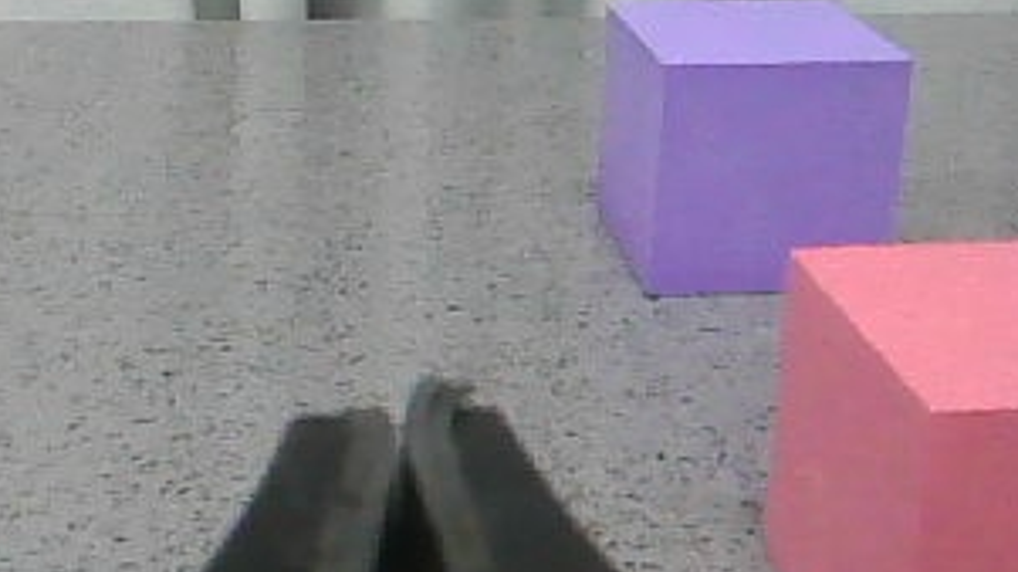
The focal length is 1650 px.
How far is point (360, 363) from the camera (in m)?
0.371
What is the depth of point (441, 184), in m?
0.478
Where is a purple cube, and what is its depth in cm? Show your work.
Position in the image: (752, 133)
Endpoints: (603, 147), (901, 147)
Size in pixels = 901 - 603 = 298 px
Physical size ~ 7.7 cm
Distance from the camera = focal length * physical size / size in pixels = 1650 * 7.7 / 298 = 42.6 cm
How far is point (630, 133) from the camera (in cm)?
42.0
